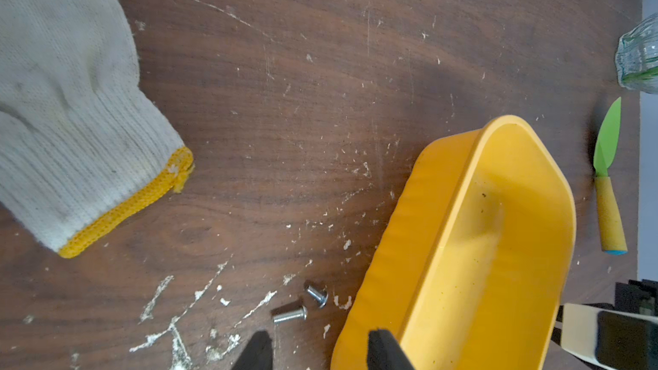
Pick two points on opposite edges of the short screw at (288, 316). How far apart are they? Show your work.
True size ≈ 2.4 cm
Opposite edges: (273, 322), (306, 311)
Size in pixels = √((306 − 273)² + (322 − 311)²) = 35 px
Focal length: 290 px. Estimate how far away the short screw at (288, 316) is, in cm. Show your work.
Depth = focal length × true size / size in pixels = 290 × 2.4 / 35 = 19.9 cm
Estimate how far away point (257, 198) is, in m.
0.184
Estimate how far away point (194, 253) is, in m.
0.167
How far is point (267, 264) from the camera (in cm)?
18.9
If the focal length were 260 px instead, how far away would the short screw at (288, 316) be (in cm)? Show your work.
Depth = focal length × true size / size in pixels = 260 × 2.4 / 35 = 17.8 cm
